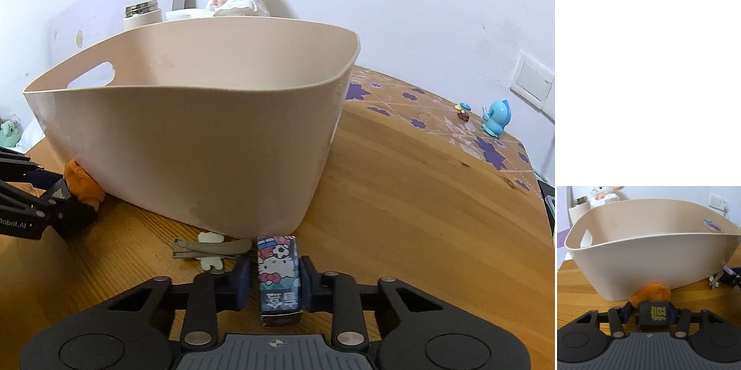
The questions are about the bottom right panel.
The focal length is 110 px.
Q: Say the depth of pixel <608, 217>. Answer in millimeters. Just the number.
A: 212
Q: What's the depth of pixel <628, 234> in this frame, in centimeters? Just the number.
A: 26.7
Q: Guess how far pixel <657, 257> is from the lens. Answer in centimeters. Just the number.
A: 9.8
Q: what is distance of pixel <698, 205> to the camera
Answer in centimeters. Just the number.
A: 22.3
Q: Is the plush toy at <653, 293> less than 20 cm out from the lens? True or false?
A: true
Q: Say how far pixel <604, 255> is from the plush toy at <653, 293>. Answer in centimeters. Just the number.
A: 7.7
